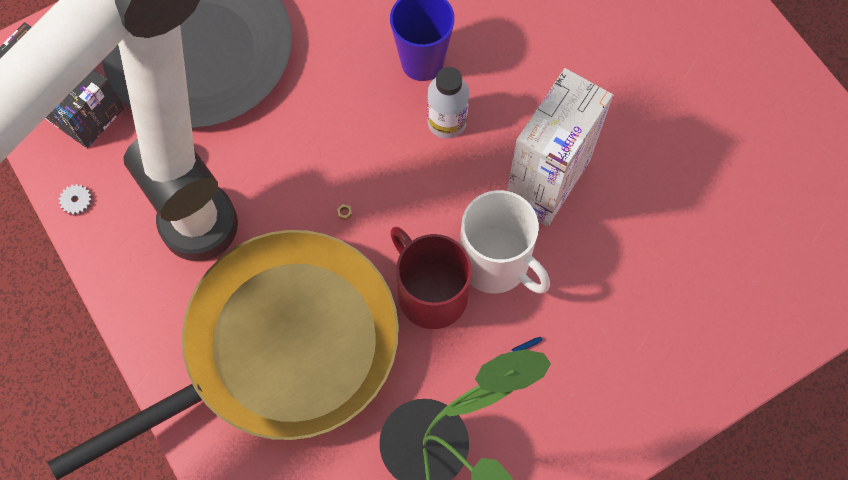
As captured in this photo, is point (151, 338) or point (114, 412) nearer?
point (151, 338)

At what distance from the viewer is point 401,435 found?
3.656ft

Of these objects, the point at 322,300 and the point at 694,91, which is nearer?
the point at 322,300

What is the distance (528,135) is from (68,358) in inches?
49.37

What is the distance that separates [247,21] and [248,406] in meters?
0.495

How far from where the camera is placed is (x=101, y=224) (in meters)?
1.283

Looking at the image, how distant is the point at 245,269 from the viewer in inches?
49.06

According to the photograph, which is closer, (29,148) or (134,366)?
(134,366)

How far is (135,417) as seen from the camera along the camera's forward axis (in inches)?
45.21

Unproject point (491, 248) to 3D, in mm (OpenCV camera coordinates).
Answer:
(79, 10, 1269)

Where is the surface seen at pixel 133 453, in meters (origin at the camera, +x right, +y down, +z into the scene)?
(-0.536, 0.394, 1.986)

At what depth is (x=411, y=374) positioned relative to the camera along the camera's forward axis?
1.221 m

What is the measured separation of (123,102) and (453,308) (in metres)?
0.500

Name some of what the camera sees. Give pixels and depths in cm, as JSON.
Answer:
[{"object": "gear", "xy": [72, 195], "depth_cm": 128.7}, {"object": "mug", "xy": [501, 238], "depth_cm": 127.3}]

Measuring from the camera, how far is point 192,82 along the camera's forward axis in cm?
134.4

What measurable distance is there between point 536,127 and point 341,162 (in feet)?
0.930

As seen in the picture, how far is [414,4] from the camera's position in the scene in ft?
4.230

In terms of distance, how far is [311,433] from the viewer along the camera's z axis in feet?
3.790
